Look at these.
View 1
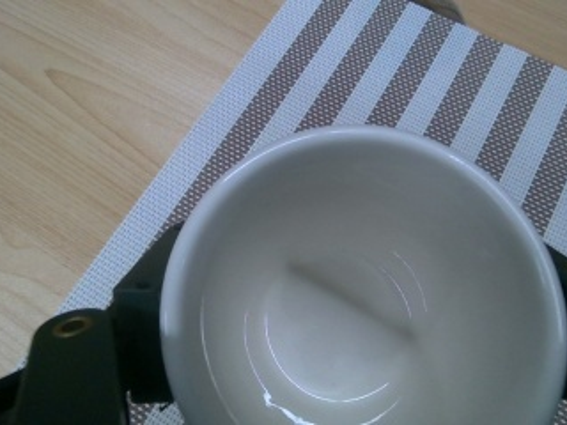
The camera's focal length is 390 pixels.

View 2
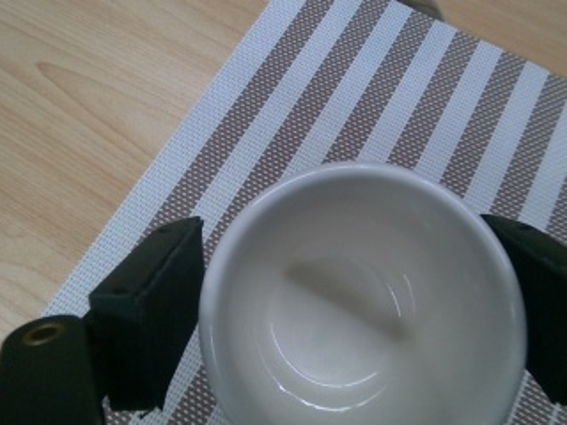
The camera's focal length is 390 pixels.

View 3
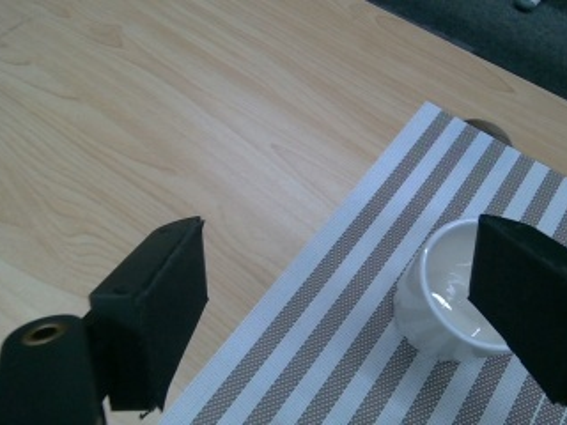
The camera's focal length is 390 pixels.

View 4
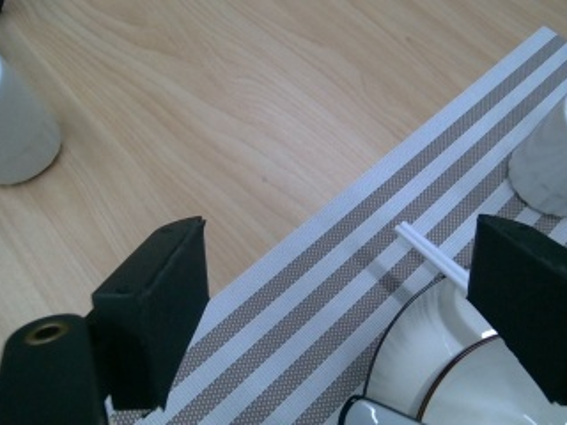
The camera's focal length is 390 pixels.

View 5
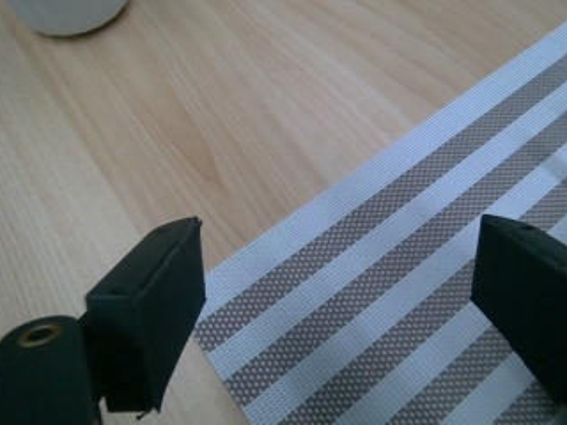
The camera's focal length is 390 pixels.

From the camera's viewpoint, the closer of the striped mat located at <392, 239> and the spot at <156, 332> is the spot at <156, 332>.
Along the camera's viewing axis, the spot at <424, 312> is 0.14 metres out.
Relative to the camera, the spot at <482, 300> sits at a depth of 0.09 metres.
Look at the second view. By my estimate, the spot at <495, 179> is 0.15 metres from the camera.
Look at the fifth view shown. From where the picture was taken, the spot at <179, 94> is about 0.19 metres away.
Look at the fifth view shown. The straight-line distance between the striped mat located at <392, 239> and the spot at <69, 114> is 0.16 metres.
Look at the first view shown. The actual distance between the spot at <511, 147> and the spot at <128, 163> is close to 0.15 metres.
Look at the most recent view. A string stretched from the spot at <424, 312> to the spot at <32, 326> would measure 0.13 metres.
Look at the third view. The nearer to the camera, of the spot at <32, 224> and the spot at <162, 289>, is the spot at <162, 289>.
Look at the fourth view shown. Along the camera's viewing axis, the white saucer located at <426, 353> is 0.19 metres out.
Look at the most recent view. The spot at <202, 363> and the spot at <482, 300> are 0.10 metres apart.
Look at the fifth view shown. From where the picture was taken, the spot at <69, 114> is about 0.19 metres away.
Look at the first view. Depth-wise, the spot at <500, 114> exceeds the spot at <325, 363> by 0.06 metres.
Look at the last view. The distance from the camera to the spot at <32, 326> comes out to 0.07 metres.
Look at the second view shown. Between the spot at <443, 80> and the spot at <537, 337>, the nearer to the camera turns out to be the spot at <537, 337>.
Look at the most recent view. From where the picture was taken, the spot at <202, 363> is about 0.14 metres away.
